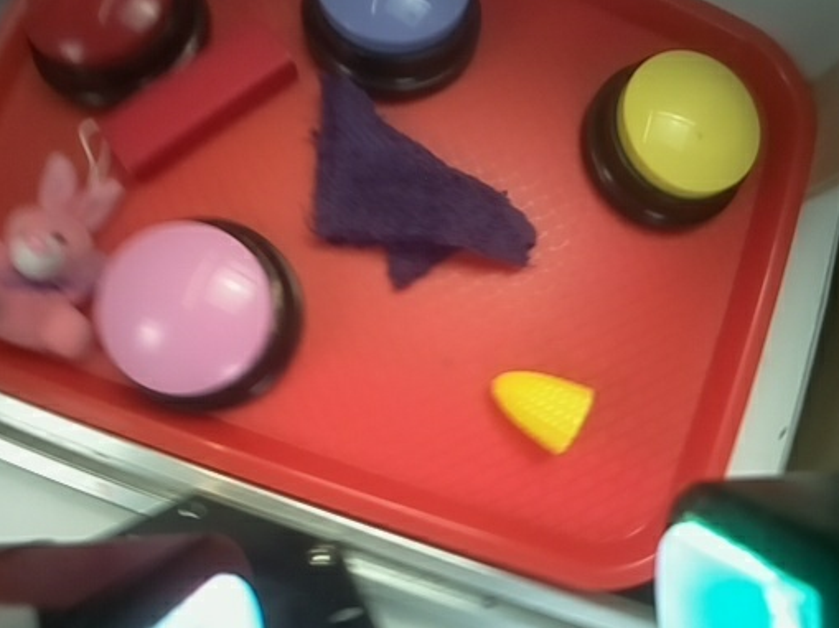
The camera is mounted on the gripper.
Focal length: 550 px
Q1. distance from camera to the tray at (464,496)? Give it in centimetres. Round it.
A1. 25 cm or so.

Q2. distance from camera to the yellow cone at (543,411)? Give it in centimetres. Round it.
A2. 23 cm or so.

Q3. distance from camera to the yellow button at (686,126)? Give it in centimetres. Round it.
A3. 24 cm or so.

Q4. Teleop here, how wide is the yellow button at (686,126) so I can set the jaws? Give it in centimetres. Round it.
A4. 7 cm or so.

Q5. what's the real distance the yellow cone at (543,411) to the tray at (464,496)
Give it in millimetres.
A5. roughly 57 mm

